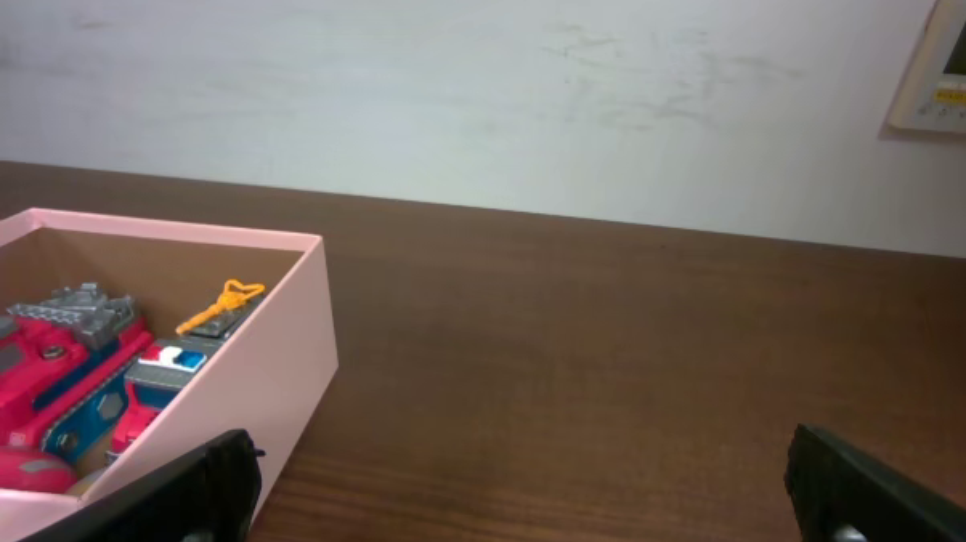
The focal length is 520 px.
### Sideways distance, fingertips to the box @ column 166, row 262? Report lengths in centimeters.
21.9 centimetres left

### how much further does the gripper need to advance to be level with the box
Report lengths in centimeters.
22.7 centimetres

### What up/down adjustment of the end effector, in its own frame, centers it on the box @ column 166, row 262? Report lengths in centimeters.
6.2 centimetres down

